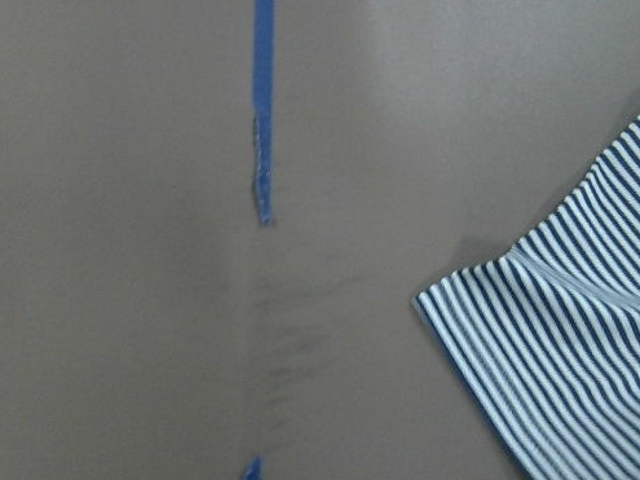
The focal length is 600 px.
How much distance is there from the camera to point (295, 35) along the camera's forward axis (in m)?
0.304

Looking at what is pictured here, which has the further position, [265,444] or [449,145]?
[449,145]

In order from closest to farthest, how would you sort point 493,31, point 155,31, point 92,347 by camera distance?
point 92,347
point 155,31
point 493,31

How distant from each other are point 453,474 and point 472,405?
0.033m

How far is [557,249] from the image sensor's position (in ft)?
0.996

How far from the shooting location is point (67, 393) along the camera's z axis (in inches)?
10.56

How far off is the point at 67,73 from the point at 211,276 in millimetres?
120

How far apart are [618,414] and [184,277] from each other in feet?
0.727

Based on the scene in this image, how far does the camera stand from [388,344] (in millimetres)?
289

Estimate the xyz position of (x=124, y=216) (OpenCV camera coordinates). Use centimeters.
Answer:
(-9.1, -1.1, 28.2)

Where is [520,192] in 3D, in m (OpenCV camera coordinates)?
(0.103, -0.025, 0.308)

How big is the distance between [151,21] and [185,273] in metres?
0.127

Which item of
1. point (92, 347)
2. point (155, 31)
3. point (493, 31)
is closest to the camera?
point (92, 347)

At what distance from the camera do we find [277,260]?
288mm

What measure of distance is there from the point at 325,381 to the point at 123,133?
0.151 meters

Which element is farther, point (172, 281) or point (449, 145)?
point (449, 145)

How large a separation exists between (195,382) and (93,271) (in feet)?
0.227

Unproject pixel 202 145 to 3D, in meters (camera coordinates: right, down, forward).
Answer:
(-0.057, -0.046, 0.291)

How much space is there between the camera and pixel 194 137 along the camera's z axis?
29.1 centimetres

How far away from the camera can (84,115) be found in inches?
11.28

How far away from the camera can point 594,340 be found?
0.982ft

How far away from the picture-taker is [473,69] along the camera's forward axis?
31.4 cm

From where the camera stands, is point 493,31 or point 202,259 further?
point 493,31
